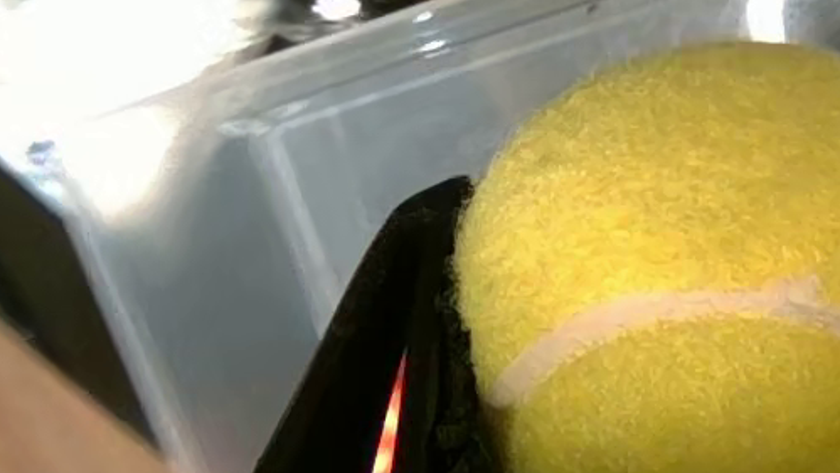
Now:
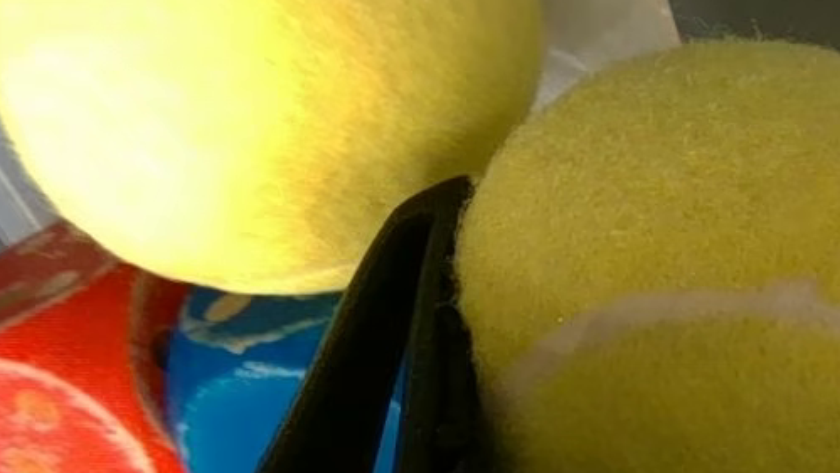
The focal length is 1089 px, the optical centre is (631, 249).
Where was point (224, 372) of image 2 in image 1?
hidden
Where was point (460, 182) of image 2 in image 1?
on the gripper
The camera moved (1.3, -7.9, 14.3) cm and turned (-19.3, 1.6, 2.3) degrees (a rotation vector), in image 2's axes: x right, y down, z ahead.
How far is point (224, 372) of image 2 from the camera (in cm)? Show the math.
Same point in image 1: hidden, so can't triangulate
Depth ≈ 15.0 cm
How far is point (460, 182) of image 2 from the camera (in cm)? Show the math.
Same point in image 1: it moves with the camera, so can't triangulate
Depth ≈ 12.7 cm
